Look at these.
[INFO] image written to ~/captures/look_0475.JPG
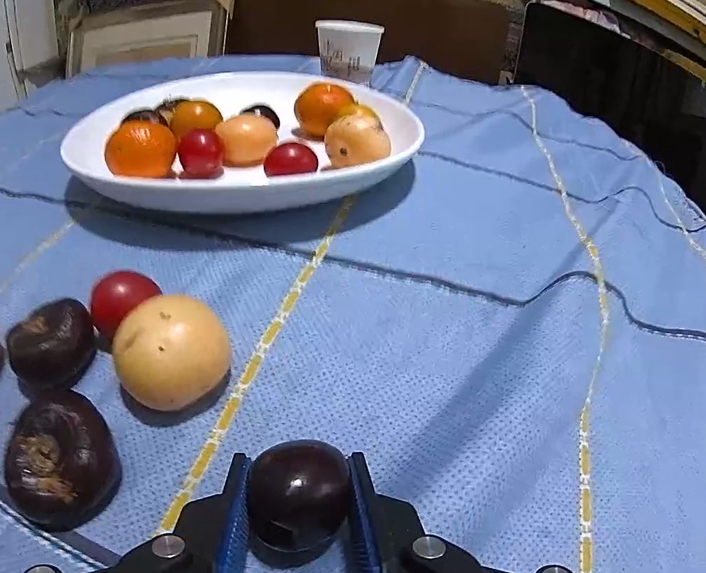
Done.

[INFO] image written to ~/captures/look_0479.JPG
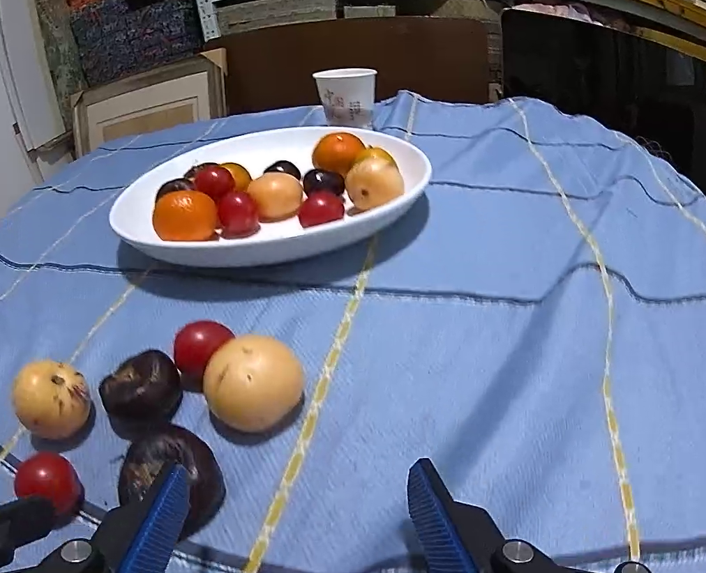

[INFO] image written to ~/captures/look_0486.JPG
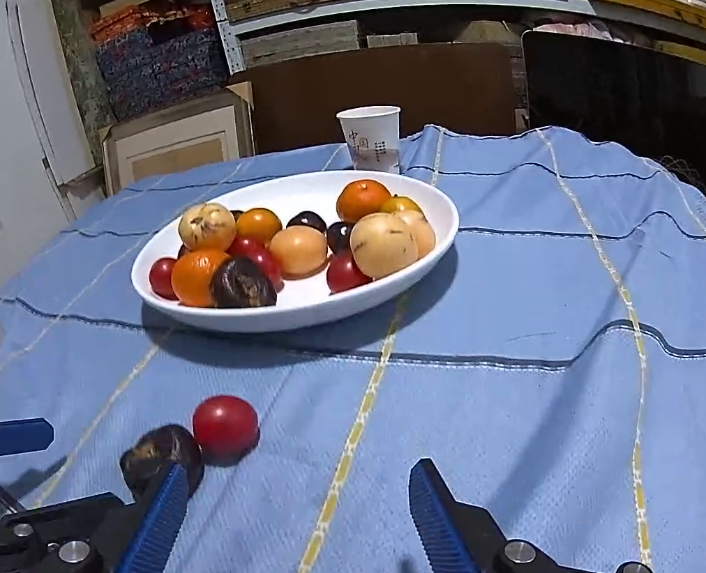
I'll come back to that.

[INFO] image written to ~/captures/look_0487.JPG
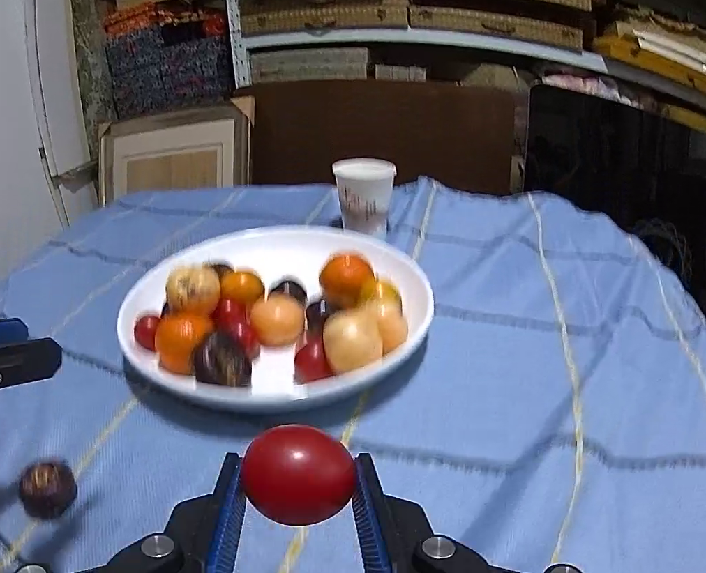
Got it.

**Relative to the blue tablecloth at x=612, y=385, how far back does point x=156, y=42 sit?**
106.9 cm

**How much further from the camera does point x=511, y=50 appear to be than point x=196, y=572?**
104.6 cm

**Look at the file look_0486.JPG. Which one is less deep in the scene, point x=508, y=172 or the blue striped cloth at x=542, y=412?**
the blue striped cloth at x=542, y=412

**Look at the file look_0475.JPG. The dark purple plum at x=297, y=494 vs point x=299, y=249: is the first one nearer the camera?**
yes

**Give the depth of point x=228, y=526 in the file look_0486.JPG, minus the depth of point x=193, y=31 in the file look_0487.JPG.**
-126.6 cm

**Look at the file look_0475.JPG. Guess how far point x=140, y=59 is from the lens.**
117.6 cm

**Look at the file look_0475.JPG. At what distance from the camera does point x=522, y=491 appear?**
12.9 cm

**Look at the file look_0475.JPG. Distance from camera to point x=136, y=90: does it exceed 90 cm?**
no

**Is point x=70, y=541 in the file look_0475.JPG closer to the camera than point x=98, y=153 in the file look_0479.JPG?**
yes

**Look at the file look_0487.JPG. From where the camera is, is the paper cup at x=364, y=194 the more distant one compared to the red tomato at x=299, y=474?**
yes

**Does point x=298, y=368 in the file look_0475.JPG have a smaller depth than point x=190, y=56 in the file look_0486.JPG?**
yes

